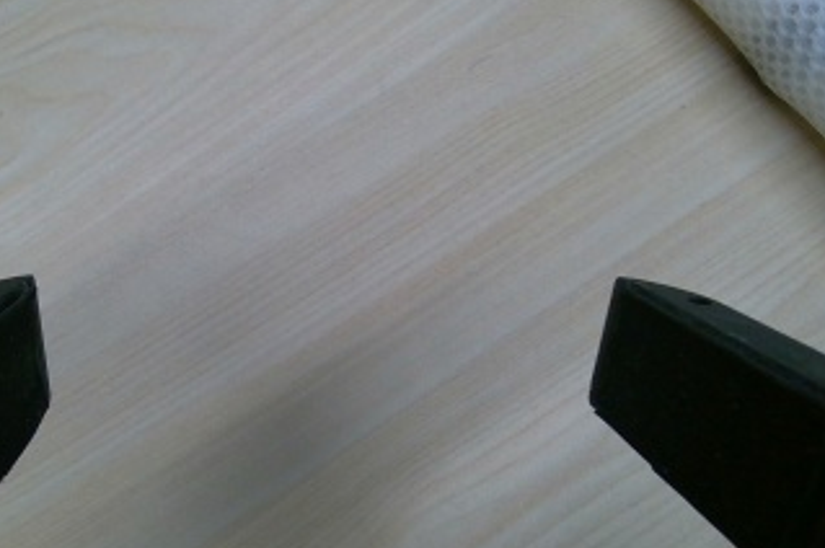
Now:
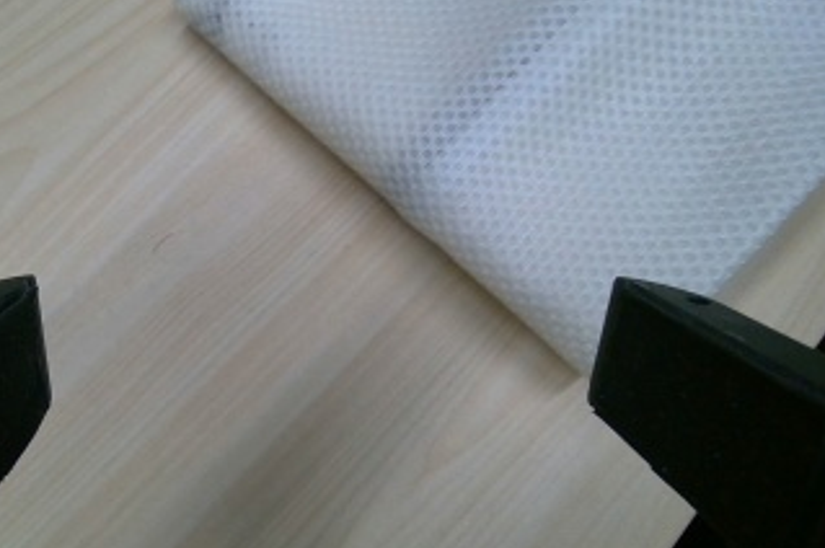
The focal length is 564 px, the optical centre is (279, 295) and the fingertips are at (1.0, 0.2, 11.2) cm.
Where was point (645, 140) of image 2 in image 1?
out of view
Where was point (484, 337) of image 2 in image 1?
out of view
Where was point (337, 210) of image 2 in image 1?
[678, 65]
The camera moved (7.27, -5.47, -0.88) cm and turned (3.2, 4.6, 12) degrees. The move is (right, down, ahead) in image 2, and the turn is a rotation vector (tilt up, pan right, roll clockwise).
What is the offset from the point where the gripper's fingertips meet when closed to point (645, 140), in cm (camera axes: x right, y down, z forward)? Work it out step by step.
Same point in image 1: out of view, so can't triangulate
Depth by eye ≈ 19.0 cm
Right of the camera ≈ 12.5 cm
Down from the camera ≈ -5.3 cm
From the fingertips = (right, down, depth) - fingertips = (12.5, -5.3, 19.0) - (1.0, 0.2, 11.2) = (11.5, -5.5, 7.8) cm
Between the fingers? no
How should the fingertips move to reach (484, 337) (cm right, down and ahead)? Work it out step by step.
Same point in image 1: out of view, so can't triangulate
Depth by eye ≈ 18.3 cm
Right of the camera = (x - centre x) × depth / focal length = (484 - 279) × 18.3 / 564 = 6.7 cm
Down from the camera = (y - centre y) × depth / focal length = (337 - 295) × 18.3 / 564 = 1.4 cm
From the fingertips = (right, down, depth) - fingertips = (6.7, 1.4, 18.3) - (1.0, 0.2, 11.2) = (5.7, 1.2, 7.1) cm
Between the fingers? no
